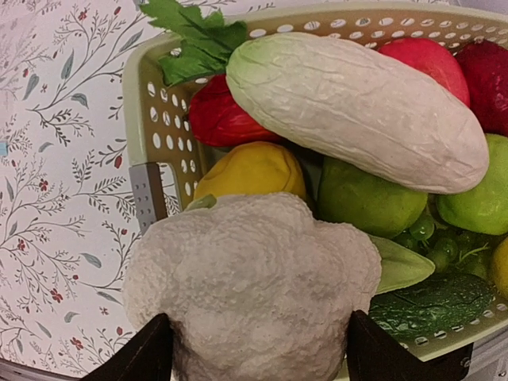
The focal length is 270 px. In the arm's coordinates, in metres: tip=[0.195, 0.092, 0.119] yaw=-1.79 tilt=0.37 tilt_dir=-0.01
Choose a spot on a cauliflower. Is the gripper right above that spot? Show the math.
Cauliflower: at (250, 278)
Where the gripper would land: (258, 327)
Offset right in the picture ≈ -0.001 m
Offset up in the picture ≈ 0.025 m
Picture right, in the arm's axes = (cos(yaw), sin(yaw)) = (cos(-1.79), sin(-1.79)) = (-0.217, -0.976)
Picture up, in the arm's axes = (-sin(yaw), cos(yaw)) = (0.976, -0.217)
Move = offset right × picture right + offset up × picture up = -0.001 × (-0.217, -0.976) + 0.025 × (0.976, -0.217) = (0.025, -0.004) m
Goal = tip + move = (0.195, 0.092) + (0.025, -0.004) = (0.220, 0.088) m
Distance to move = √(0.025² + (-0.004)²) = 0.025 m
Lined up (within 0.02 m)? 0.025 ≥ 0.02, so no
